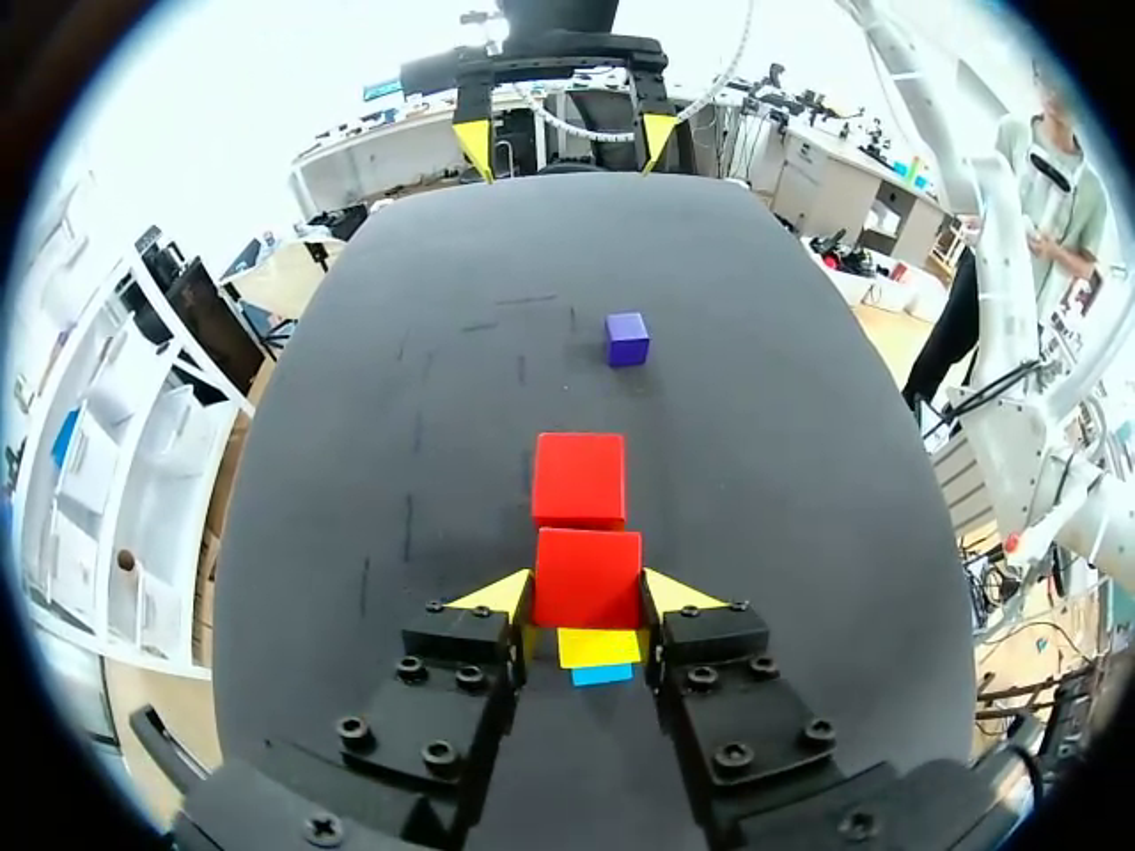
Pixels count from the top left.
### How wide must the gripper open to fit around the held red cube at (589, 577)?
3.0 cm

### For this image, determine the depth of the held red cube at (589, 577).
9.9 cm

